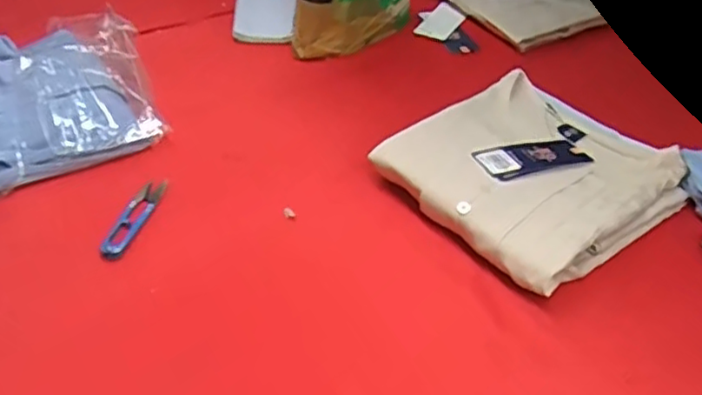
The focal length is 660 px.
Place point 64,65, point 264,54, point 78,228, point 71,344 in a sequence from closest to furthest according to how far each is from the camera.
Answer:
point 71,344
point 78,228
point 64,65
point 264,54

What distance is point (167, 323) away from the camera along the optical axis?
53.2 cm

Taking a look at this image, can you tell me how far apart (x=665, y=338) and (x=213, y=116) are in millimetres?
486

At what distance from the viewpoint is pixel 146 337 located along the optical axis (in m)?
0.527

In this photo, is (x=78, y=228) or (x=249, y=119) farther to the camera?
(x=249, y=119)

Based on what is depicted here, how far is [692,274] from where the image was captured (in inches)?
23.20

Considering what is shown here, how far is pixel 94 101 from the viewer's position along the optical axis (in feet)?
2.209

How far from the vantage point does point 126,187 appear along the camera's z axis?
625mm

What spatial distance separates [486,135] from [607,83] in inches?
12.84

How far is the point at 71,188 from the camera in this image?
0.629 m

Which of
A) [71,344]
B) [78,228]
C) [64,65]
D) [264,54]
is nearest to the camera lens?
[71,344]

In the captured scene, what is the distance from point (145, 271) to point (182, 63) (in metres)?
0.309

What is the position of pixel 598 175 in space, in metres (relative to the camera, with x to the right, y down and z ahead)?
(0.244, -0.022, 0.649)

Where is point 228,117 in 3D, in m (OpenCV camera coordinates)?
(-0.133, -0.087, 0.711)

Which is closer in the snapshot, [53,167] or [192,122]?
[53,167]

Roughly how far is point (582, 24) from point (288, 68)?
0.435 m

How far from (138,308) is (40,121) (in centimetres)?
22.9

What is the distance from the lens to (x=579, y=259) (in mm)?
580

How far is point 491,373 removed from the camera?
50.2cm

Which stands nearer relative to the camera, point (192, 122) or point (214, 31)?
point (192, 122)

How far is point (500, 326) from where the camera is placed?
0.528 metres

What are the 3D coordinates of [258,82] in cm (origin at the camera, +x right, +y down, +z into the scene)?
(-10.9, -13.5, 77.2)

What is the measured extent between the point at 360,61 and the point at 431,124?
20.7 centimetres
